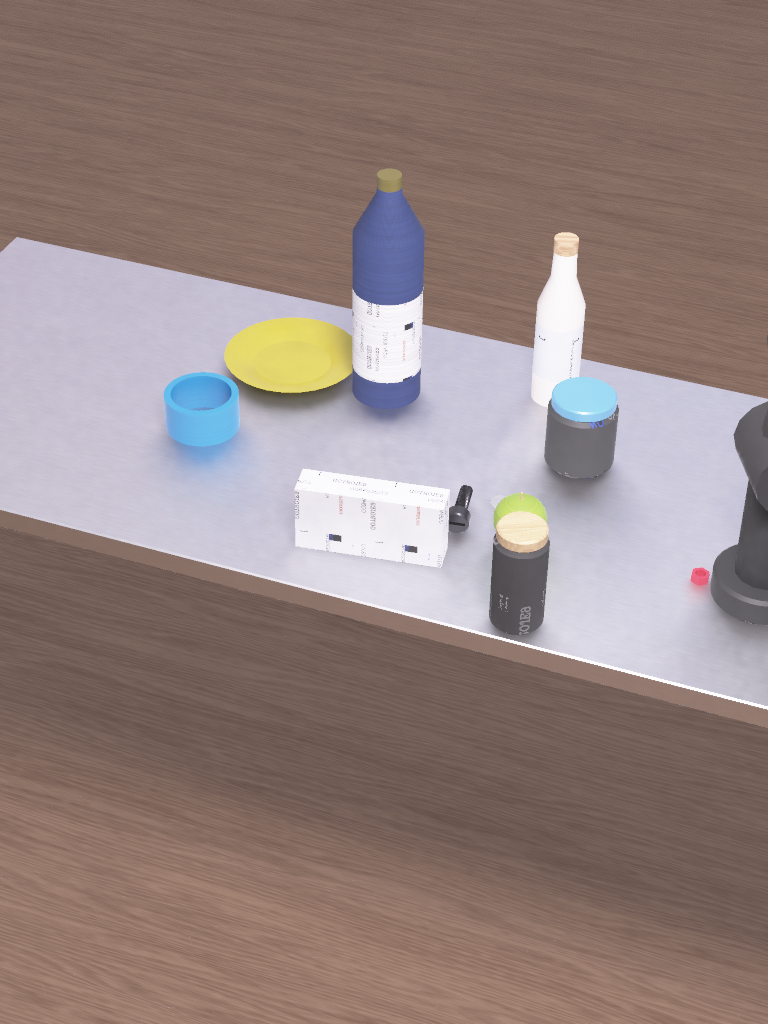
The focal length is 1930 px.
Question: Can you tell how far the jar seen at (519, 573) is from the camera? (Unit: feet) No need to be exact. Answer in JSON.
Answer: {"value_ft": 7}

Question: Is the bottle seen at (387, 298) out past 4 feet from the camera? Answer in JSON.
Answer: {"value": true}

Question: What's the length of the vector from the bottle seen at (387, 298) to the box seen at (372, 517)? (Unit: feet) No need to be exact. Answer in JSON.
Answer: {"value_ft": 1}

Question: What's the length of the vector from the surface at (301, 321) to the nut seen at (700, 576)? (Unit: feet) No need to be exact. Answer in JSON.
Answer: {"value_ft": 2}

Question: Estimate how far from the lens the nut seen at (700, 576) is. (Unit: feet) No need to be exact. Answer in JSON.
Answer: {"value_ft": 7}

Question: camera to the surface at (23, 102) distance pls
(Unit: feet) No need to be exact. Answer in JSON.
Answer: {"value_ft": 16}

